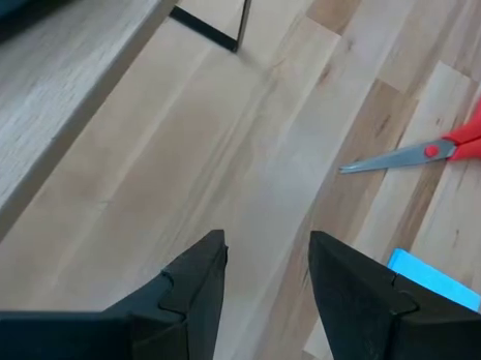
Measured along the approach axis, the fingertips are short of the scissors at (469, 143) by 18.5cm.
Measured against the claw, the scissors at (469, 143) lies right.
